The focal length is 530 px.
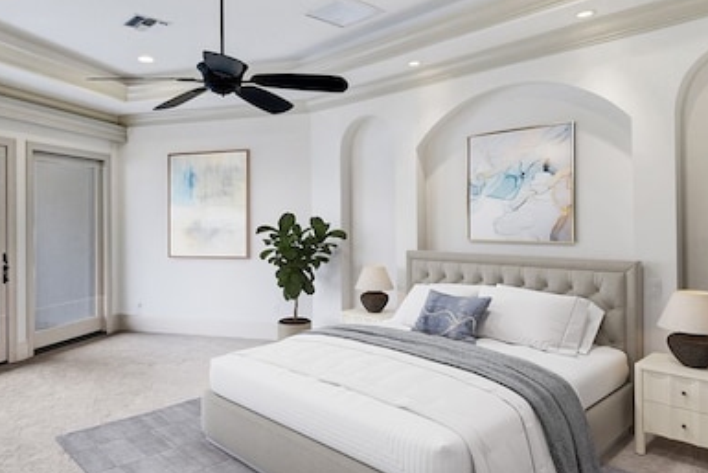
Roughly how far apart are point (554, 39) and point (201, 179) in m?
4.11

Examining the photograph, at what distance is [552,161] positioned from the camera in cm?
421

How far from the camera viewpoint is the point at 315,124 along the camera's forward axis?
5.73 metres

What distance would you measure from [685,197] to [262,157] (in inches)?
162

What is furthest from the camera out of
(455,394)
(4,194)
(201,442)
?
(4,194)

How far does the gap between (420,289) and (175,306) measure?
3423 millimetres

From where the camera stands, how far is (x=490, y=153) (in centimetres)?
455

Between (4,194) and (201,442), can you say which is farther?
(4,194)

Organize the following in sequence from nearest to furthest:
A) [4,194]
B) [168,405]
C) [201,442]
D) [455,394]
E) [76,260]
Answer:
[455,394], [201,442], [168,405], [4,194], [76,260]

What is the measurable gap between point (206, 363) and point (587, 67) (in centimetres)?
422

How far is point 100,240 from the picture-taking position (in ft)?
20.8

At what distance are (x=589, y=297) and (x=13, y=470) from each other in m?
3.88

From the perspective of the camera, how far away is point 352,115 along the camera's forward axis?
5.39 m

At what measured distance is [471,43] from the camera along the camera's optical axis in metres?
4.03

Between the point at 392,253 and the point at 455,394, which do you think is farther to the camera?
the point at 392,253

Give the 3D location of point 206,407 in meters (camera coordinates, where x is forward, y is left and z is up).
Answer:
(3.29, 0.94, -1.08)

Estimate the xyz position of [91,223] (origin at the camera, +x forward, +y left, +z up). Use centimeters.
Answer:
(628, 328, 16)

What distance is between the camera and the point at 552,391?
279 cm

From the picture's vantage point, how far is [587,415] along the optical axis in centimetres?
306

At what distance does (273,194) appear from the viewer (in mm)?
6065

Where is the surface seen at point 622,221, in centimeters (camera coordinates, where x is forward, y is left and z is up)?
(394, -191, 11)

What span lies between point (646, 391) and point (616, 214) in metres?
1.28
